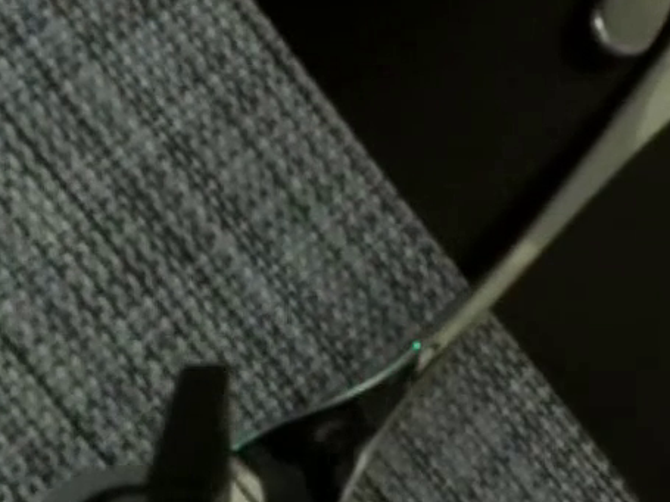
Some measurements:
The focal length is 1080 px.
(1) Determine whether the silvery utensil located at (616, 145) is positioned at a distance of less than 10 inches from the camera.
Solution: Yes.
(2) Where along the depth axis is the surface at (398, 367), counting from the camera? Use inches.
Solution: 7.1 inches.
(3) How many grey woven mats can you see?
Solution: One
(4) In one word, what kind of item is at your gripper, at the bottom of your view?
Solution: Utensil
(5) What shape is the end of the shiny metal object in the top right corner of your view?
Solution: Its end is rounded.
